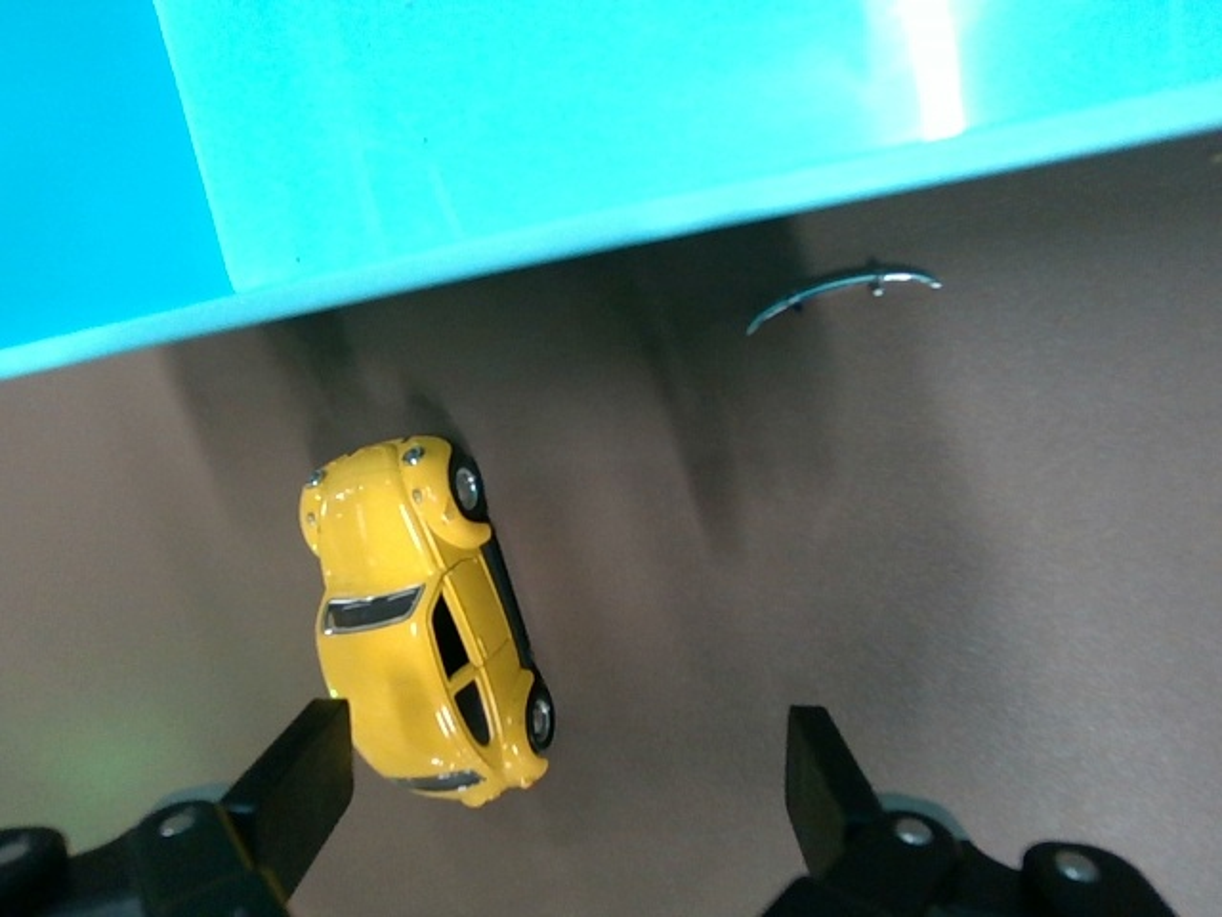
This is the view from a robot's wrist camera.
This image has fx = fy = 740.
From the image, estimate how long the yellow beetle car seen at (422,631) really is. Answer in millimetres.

102 mm

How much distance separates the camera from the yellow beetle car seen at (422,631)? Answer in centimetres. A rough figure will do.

18 cm

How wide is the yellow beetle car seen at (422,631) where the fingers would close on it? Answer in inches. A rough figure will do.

2 in

